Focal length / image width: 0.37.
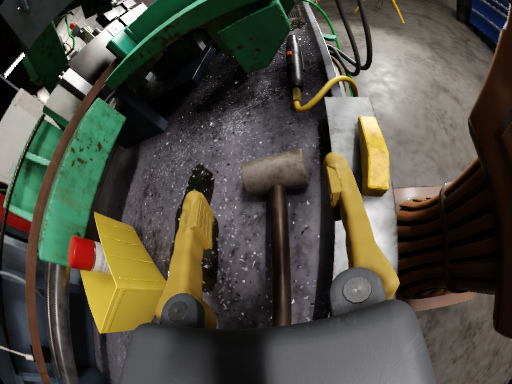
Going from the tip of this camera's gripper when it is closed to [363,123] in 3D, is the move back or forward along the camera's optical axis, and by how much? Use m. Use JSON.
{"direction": "forward", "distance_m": 0.084}

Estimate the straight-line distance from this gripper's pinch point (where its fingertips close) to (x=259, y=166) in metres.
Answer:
0.134

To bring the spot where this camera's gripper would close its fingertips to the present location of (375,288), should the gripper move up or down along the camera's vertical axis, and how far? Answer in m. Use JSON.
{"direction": "down", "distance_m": 0.031}

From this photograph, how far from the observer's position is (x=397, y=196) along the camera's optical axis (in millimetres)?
576

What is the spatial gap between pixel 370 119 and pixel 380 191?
11.0 centimetres

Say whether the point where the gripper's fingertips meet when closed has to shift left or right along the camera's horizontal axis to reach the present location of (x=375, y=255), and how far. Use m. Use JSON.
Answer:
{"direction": "right", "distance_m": 0.037}

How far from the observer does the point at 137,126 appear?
507 millimetres

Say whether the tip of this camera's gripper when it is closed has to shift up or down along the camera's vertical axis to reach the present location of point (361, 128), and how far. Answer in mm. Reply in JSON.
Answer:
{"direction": "up", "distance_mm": 83}

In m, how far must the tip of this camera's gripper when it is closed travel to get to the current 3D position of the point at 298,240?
0.154

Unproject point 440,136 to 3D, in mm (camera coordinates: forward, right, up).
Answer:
(644, 981, 295)

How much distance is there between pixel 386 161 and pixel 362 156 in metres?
0.039

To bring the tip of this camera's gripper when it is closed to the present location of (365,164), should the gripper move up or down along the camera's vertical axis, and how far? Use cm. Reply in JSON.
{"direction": "up", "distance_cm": 3.1}

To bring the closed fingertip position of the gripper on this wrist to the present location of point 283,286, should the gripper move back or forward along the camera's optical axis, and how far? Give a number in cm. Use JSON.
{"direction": "forward", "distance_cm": 6.8}

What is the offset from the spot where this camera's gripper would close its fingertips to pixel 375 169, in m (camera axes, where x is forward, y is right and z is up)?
(0.048, 0.128, 0.023)

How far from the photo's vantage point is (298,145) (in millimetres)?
318

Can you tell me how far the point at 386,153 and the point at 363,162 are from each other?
34 mm

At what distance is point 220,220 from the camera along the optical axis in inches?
12.91

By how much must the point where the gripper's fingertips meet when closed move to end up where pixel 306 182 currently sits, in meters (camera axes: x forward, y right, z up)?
(0.116, 0.062, 0.011)

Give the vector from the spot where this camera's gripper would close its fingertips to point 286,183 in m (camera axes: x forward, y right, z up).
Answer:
(0.122, 0.036, 0.010)

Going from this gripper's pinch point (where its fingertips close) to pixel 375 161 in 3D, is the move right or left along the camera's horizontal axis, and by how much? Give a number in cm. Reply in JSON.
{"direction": "right", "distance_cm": 12.9}
